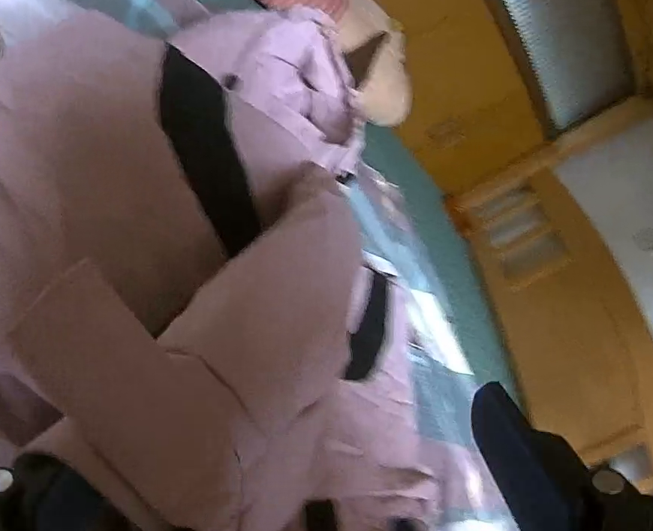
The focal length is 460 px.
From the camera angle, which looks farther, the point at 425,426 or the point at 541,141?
the point at 541,141

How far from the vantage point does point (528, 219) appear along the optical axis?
1497 mm

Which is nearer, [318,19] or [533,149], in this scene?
[318,19]

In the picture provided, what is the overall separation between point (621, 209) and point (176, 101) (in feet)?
4.99

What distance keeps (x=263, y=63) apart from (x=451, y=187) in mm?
1365

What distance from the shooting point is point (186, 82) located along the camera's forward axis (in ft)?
0.78

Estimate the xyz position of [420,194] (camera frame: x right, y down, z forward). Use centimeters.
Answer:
(27.1, -20.4, 129.3)

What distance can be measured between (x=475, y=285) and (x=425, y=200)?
1.111 feet

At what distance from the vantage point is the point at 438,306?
2.757 ft

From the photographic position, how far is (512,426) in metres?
0.09

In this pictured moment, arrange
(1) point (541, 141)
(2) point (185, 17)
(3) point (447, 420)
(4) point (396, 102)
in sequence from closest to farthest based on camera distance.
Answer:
(2) point (185, 17)
(3) point (447, 420)
(4) point (396, 102)
(1) point (541, 141)

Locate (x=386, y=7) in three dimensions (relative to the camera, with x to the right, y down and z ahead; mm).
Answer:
(171, -698, 1105)

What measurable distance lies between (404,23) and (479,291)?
0.85 metres

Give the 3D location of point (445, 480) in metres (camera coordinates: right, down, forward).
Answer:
(0.157, 0.277, 0.538)

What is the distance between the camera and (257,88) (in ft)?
1.36

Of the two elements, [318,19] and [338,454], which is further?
[318,19]

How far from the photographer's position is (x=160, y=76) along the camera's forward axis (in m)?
0.23

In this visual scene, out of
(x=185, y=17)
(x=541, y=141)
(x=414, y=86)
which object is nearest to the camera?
(x=185, y=17)

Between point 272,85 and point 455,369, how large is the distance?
0.58 meters

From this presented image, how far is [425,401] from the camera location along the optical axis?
60.5cm

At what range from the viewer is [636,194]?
1.29 meters

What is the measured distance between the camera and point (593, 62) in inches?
52.23

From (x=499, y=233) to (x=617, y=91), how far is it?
761 millimetres
